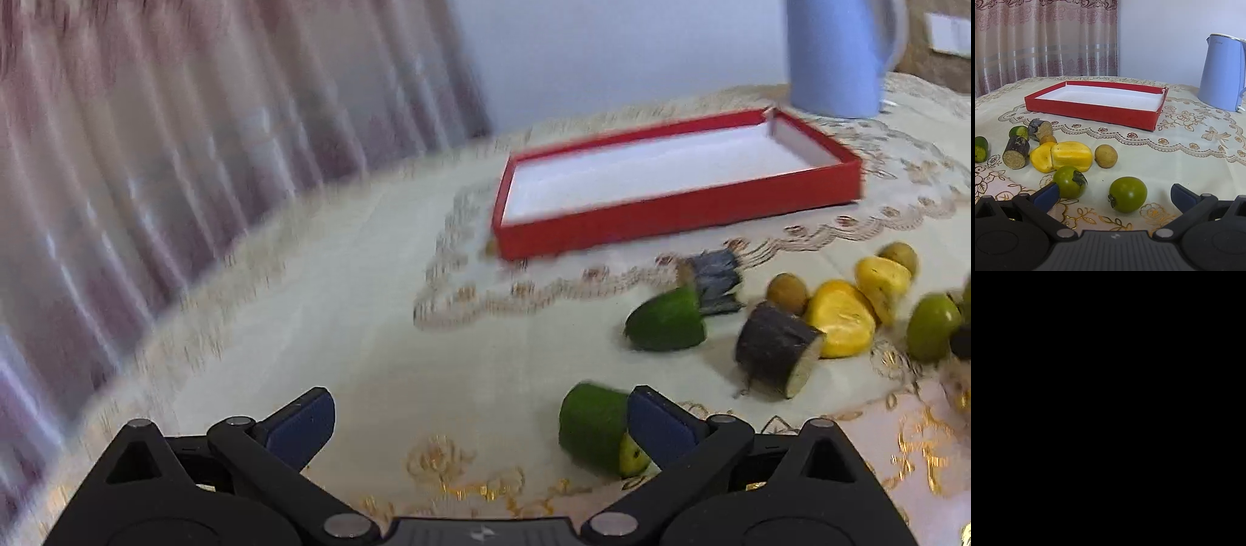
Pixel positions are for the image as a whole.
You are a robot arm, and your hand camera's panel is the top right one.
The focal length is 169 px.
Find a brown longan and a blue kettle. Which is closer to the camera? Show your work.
Brown longan: pixel (1106, 156), depth ≈ 19.9 cm
Blue kettle: pixel (1228, 72), depth ≈ 37.2 cm
Compare the depths: 19.9 < 37.2
Closer: brown longan
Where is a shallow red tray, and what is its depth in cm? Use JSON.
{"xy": [1097, 110], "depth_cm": 30.0}
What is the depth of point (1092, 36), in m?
1.150
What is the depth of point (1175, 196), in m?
0.117
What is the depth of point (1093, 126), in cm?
30.2
